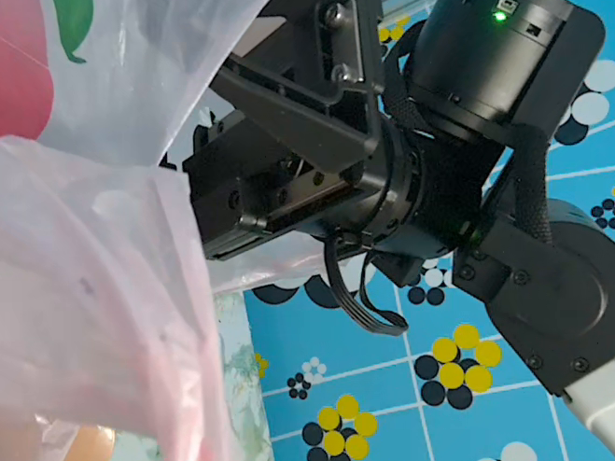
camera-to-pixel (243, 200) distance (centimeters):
25.3
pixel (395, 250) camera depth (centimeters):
31.3
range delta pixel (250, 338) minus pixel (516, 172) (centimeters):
56.1
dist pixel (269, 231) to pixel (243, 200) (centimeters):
1.7
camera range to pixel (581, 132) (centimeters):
78.7
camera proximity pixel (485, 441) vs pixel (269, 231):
pixel (269, 231)
